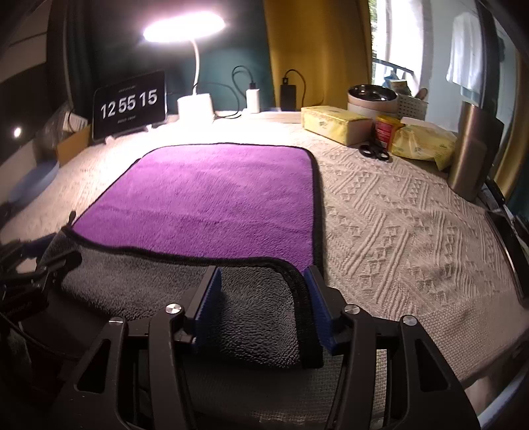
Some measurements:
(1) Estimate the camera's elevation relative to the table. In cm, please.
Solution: Approximately 12.8 cm.
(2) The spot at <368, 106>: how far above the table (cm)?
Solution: Approximately 7.5 cm.
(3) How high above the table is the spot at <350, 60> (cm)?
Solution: Approximately 17.7 cm.
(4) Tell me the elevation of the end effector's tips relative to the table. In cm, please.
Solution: Approximately 1.5 cm.
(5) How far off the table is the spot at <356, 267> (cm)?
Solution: Approximately 0.0 cm.
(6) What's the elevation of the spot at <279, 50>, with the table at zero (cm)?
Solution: Approximately 18.8 cm.
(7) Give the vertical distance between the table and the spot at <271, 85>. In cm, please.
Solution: Approximately 8.2 cm.
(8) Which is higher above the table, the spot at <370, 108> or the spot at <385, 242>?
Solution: The spot at <370, 108>.
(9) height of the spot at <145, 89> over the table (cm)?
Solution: Approximately 12.2 cm.
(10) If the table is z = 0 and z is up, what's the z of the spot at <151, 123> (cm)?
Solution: Approximately 2.1 cm.
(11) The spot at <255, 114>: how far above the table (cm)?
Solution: Approximately 1.7 cm.
